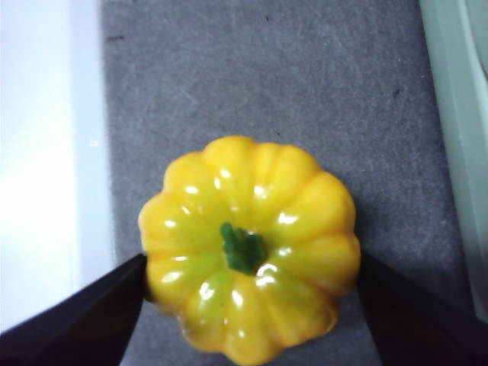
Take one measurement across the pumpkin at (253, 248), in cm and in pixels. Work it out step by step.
True size ≈ 6.5 cm
Endpoints: (148, 263), (353, 235)
Apparent size = √((353 − 148)² + (263 − 235)²) = 207 px
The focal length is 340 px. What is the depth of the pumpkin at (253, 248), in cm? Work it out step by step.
Depth = focal length × true size / apparent size = 340 × 6.5 / 207 = 10.7 cm
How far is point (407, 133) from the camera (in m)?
0.160
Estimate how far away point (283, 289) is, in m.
0.101
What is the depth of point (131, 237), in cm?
16.2
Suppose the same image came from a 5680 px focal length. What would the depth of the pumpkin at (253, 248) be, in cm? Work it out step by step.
Depth = focal length × true size / apparent size = 5680 × 6.5 / 207 = 178.4 cm
